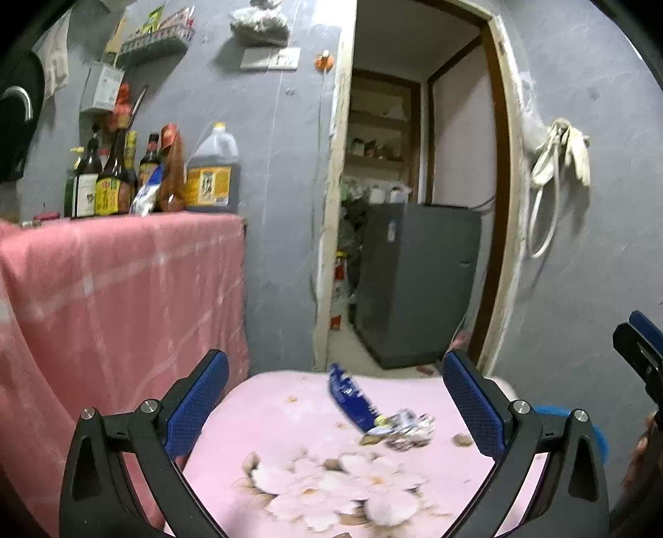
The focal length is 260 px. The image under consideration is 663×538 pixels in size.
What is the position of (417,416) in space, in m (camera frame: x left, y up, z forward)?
(-0.117, -0.191, 0.301)

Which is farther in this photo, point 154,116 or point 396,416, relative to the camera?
point 154,116

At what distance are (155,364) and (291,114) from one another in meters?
0.664

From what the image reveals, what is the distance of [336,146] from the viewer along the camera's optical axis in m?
0.635

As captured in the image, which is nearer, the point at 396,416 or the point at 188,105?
the point at 396,416

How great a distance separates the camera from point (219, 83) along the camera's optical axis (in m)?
0.524

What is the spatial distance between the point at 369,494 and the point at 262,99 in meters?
0.837

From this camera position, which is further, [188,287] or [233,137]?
[233,137]

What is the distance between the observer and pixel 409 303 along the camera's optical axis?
1.163 m

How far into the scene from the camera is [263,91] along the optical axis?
21.75 inches

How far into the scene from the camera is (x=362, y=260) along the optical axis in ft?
5.123

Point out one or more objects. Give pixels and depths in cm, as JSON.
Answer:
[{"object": "blue wrapper", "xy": [352, 399], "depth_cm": 32.8}]

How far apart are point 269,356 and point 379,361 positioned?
2.342 feet

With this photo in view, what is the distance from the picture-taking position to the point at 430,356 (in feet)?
4.188

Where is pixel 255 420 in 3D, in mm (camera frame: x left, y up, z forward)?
(98, -180, 275)

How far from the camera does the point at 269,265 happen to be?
0.678 m

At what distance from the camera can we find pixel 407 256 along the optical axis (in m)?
1.102

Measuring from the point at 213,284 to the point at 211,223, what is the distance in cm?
9.9
